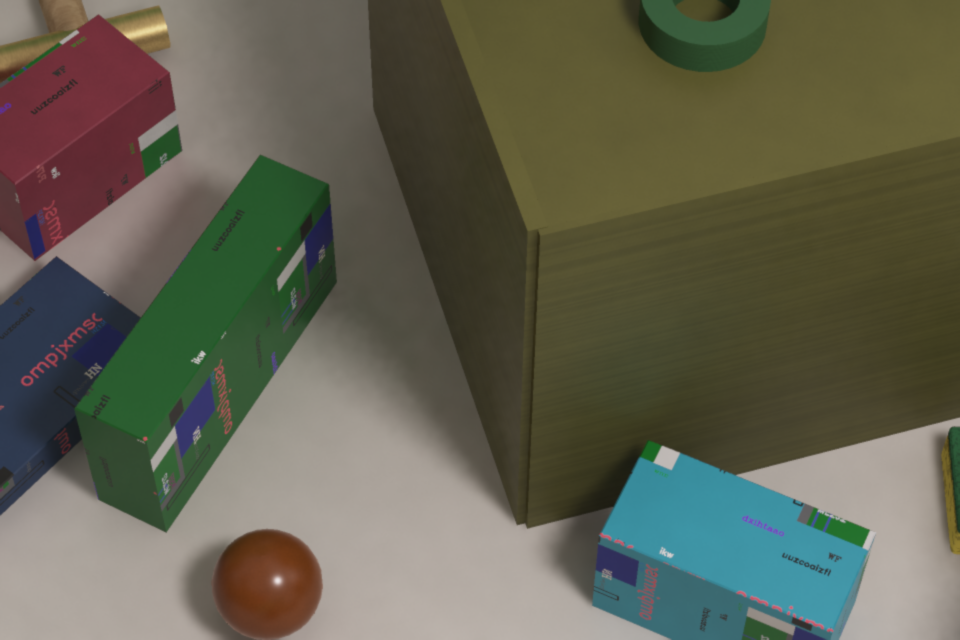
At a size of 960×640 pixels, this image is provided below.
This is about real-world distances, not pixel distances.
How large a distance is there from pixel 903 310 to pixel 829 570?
0.449 feet

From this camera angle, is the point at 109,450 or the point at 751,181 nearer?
the point at 751,181

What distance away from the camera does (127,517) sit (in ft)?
4.136

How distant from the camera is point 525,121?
1.073 m

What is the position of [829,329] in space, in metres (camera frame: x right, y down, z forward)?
(0.175, 0.005, 1.178)

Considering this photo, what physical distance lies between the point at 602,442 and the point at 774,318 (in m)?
0.115

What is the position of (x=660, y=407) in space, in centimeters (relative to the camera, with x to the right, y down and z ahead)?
(9.1, 4.4, 119.3)

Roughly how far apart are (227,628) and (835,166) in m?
0.405

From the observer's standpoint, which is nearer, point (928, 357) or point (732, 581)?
point (732, 581)

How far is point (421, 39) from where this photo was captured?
46.88 inches

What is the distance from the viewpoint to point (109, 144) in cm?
133.7

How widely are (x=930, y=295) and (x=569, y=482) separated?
209 millimetres

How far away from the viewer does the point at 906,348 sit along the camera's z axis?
1.217 meters

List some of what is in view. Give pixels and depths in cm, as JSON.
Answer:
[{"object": "ball", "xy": [267, 584], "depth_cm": 117.9}]

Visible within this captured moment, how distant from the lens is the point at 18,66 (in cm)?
140.6

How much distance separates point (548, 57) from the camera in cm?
109.4

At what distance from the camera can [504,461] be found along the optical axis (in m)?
1.249

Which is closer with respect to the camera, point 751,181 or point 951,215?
point 751,181
